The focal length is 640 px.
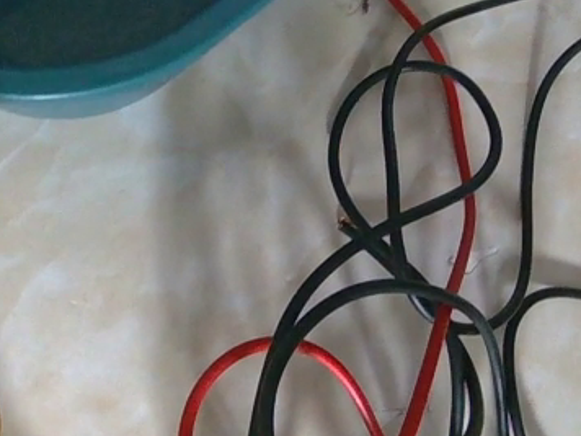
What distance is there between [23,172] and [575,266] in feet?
0.540

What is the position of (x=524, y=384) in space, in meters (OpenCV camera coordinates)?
(0.070, 0.049, 0.194)

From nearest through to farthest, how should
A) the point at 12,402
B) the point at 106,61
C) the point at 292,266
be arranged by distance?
the point at 106,61 < the point at 12,402 < the point at 292,266

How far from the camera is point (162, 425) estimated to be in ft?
0.550

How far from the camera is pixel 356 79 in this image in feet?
0.622

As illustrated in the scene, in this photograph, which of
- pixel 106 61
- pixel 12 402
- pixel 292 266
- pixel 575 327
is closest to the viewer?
pixel 106 61

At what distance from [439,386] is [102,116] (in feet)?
0.396

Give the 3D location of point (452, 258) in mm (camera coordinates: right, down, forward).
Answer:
(48, 12, 192)

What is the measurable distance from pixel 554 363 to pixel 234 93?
4.93 inches

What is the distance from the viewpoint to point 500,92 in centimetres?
20.1

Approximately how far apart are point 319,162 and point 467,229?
0.049 metres

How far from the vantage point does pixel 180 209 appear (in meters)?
0.173

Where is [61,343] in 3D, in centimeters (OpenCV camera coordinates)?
(-5.7, 3.1, 16.3)

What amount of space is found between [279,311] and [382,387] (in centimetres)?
3.6

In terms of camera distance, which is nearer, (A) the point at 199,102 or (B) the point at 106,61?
(B) the point at 106,61

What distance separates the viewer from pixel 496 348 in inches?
6.89

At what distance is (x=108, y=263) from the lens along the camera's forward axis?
168mm

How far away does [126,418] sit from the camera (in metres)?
0.166

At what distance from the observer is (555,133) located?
0.205 metres

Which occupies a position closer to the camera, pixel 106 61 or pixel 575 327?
pixel 106 61

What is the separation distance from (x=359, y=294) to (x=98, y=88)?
90mm

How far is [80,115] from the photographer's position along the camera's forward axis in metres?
0.166

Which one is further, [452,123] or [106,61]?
[452,123]
